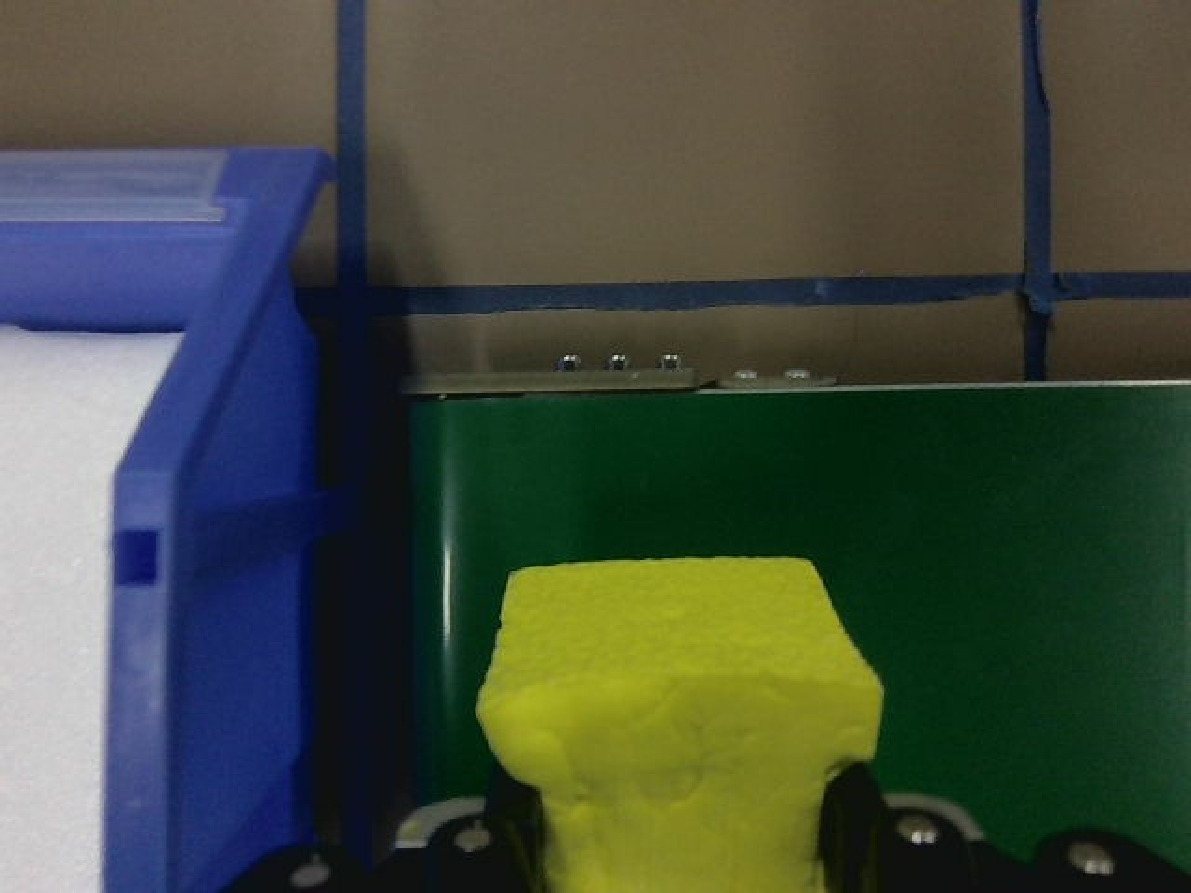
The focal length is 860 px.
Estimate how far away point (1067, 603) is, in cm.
22.3
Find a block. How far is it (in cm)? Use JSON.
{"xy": [680, 702], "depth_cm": 12.2}
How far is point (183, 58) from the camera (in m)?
0.277
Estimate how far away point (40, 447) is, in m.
0.244
